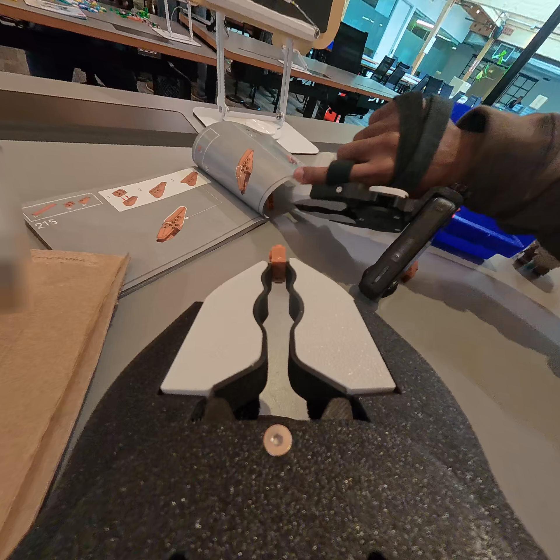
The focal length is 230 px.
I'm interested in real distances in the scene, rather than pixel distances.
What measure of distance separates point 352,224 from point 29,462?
1.082ft

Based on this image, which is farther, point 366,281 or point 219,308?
point 366,281

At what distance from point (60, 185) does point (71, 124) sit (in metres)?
0.136

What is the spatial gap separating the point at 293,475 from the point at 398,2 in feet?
26.268

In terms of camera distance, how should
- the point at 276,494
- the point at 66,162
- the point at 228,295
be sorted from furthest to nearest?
1. the point at 66,162
2. the point at 228,295
3. the point at 276,494

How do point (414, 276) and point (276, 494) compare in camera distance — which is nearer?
point (276, 494)

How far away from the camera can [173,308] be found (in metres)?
0.189

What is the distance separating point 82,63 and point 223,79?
1764mm

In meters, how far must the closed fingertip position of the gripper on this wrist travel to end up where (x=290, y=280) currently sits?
0.025

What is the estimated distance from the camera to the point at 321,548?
3.7cm

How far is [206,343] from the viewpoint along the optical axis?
7.7 centimetres

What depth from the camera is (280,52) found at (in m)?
1.868

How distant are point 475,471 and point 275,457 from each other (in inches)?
1.62

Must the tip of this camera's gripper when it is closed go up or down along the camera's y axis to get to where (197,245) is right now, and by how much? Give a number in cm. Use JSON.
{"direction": "up", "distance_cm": 2.5}

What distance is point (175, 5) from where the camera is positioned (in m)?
1.604

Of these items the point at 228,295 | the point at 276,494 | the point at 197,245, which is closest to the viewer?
the point at 276,494

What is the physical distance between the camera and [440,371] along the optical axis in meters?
0.231

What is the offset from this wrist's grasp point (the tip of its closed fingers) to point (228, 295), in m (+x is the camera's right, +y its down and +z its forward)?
(-0.021, 0.016, -0.046)

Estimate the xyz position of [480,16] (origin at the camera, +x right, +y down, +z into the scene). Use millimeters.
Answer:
(3973, -5213, 4648)

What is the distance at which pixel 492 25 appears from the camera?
4.610 m

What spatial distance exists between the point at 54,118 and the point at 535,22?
760.1 centimetres

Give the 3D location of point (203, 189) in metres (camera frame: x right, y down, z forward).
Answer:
(-0.095, -0.112, 0.290)

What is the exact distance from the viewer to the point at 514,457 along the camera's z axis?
197mm

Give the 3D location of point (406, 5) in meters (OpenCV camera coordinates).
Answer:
(2.665, -5.776, 4.942)

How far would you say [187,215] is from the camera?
0.254 m

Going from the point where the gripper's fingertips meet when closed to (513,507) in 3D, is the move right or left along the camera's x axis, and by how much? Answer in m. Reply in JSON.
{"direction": "right", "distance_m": 0.172}

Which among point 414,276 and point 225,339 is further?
point 414,276
